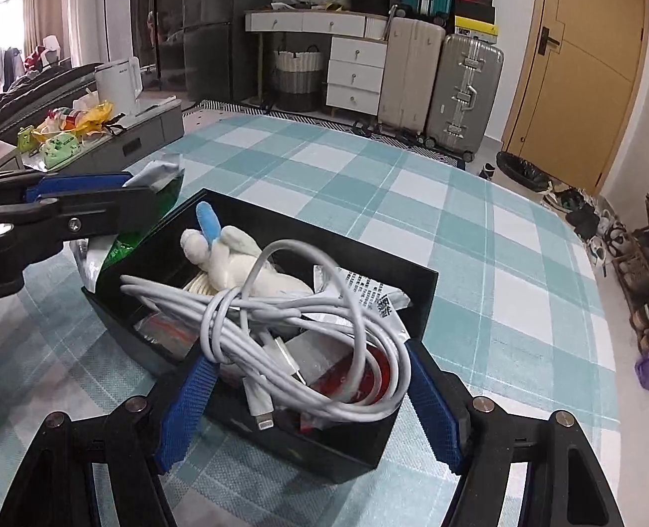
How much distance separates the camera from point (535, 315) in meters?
0.26

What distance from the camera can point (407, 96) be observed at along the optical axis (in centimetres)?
156.1

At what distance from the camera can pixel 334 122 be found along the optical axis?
5.925 ft

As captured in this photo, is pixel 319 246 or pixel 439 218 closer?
pixel 319 246

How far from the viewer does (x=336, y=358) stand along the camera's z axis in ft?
0.43

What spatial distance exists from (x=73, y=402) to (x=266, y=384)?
177 mm

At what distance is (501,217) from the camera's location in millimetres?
378

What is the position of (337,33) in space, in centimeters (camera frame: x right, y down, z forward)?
(9.7, -137.2, 144.9)

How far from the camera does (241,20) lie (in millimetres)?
1588

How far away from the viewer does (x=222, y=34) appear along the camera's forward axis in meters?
1.64

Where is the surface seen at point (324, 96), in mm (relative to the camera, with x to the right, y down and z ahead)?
(13, -1135, 1862)

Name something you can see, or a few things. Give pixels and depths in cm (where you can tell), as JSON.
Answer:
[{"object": "black box", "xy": [358, 448]}, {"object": "teal checked tablecloth", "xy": [470, 230], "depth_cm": 34.4}, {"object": "blue ear", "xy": [208, 221], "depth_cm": 17.5}, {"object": "coiled white cable", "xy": [295, 320]}, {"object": "grey side table", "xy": [135, 135], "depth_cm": 80.1}, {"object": "printed packet", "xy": [365, 300]}]

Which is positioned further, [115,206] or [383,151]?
[383,151]

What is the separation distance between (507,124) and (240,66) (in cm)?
197.5

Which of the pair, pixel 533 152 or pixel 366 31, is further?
pixel 533 152

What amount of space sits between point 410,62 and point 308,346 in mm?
1800

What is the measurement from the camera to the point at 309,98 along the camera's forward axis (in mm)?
1863

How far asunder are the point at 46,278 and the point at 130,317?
0.16m
